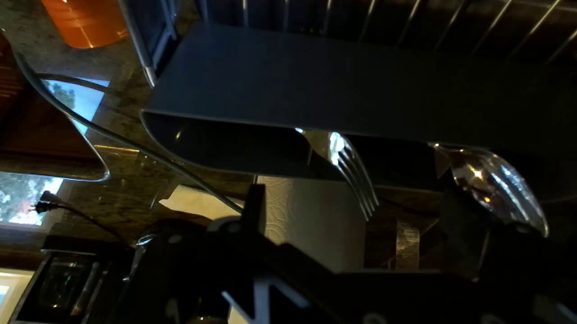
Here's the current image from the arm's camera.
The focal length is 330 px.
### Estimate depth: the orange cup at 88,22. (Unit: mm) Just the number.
241

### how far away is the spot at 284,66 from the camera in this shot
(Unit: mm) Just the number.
229

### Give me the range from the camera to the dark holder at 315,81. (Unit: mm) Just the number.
222

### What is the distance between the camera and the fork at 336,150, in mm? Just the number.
206

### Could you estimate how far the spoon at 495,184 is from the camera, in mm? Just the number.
195

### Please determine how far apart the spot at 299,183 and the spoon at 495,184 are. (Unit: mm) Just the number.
208

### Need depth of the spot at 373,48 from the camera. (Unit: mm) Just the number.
257

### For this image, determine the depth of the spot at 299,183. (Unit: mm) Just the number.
370

